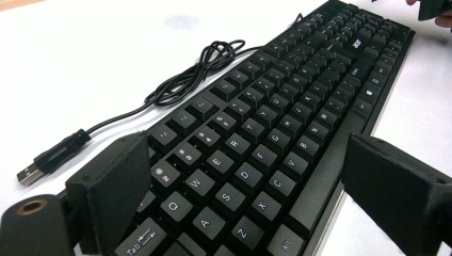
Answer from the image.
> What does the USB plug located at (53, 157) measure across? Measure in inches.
0.5 inches
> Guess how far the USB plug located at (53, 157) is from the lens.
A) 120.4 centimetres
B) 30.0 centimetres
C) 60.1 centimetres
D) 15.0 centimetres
D
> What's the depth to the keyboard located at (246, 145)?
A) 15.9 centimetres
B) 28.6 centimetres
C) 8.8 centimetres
A
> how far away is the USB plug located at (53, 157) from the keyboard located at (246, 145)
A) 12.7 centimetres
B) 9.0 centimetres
A
